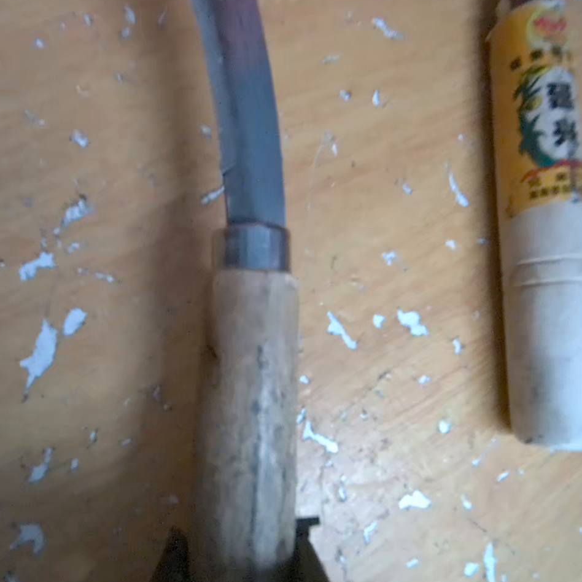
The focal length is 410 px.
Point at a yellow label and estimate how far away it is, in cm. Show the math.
Location: (533, 83)
Opposite edges: (528, 2), (543, 204)
Apparent size = sqrt((543 - 528)**2 + (204 - 2)**2) = 203 px
Actual size ~ 6.1 cm
Distance = focal length * actual size / apparent size = 410 * 6.1 / 203 = 12.3 cm
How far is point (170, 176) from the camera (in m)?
0.111
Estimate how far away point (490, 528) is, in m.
0.128
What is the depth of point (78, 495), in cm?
9.9
